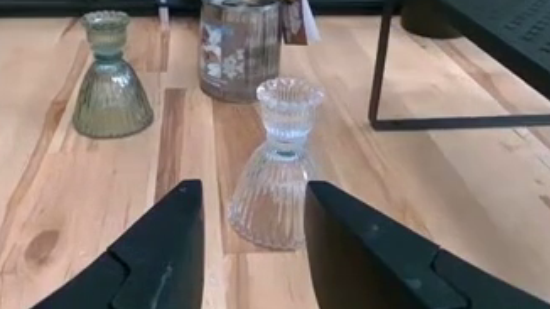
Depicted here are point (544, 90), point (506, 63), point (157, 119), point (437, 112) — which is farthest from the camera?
point (437, 112)

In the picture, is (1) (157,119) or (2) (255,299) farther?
(1) (157,119)

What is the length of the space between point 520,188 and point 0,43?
0.554m

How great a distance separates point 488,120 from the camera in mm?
504

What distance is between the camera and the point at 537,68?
0.263m

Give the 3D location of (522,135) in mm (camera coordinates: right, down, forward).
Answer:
(204, -17, 485)

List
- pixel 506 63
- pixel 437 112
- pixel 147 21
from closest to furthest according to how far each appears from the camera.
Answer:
pixel 506 63
pixel 437 112
pixel 147 21

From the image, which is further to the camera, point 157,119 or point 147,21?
point 147,21

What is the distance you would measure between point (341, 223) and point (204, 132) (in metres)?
0.380

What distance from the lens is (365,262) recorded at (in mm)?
79

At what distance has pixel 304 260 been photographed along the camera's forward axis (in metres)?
0.338

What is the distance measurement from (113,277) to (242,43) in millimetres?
429

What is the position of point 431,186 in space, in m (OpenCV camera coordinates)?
(0.110, 0.022, 0.413)

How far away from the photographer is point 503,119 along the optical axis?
50.9 cm

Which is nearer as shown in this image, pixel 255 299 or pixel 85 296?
pixel 85 296

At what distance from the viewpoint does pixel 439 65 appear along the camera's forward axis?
2.007 feet

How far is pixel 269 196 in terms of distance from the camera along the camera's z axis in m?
0.346

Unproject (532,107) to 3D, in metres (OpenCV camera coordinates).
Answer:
(0.234, -0.045, 0.533)

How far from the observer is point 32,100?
0.491 m

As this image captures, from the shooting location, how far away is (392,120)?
0.488 m

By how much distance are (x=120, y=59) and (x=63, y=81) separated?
12.3cm

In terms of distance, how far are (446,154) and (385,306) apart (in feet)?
1.309

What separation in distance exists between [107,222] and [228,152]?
0.120 metres
